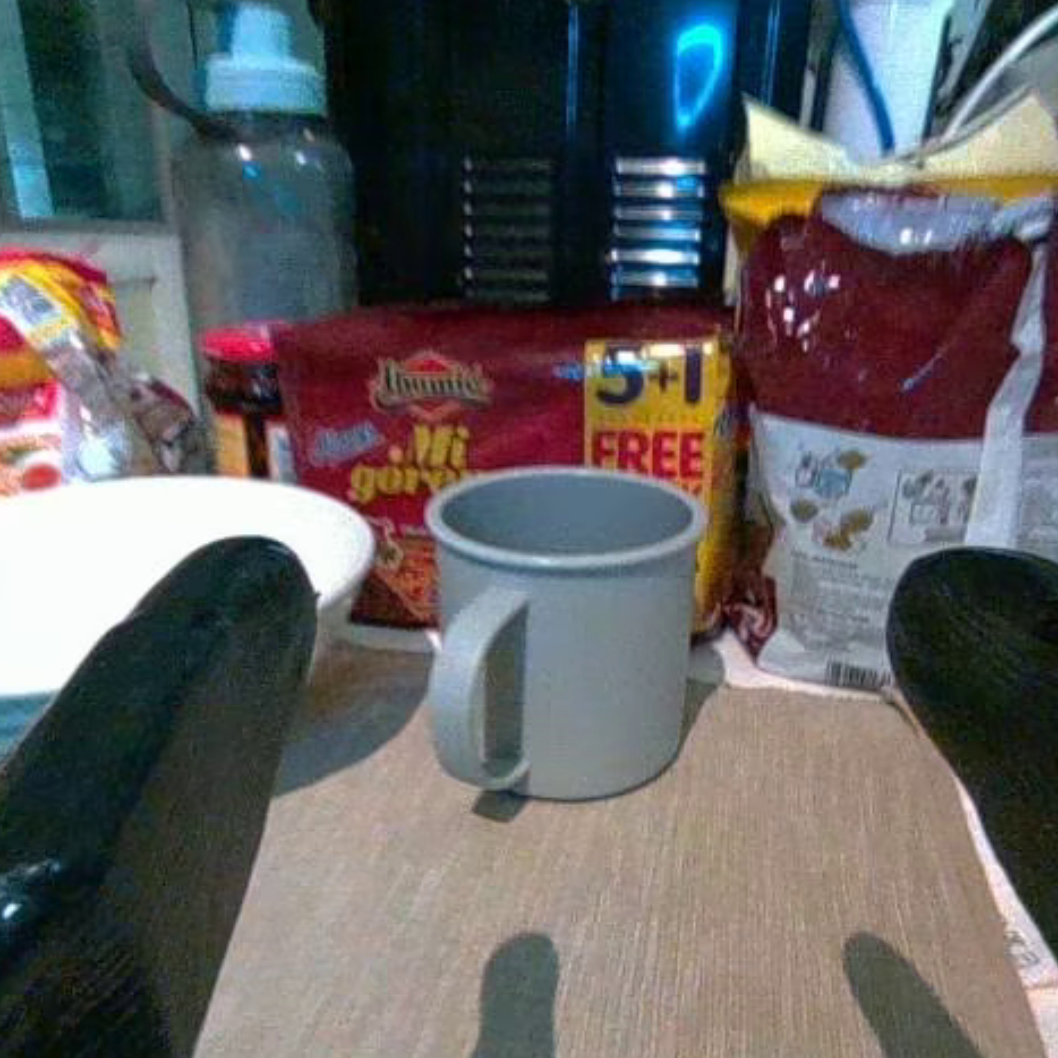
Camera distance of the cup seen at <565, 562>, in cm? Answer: Roughly 23.6cm.
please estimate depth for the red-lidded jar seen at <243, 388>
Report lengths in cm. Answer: Maybe 41.5cm.
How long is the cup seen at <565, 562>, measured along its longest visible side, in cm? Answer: 10.6cm.
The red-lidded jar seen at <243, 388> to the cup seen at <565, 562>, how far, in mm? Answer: Close to 237mm.
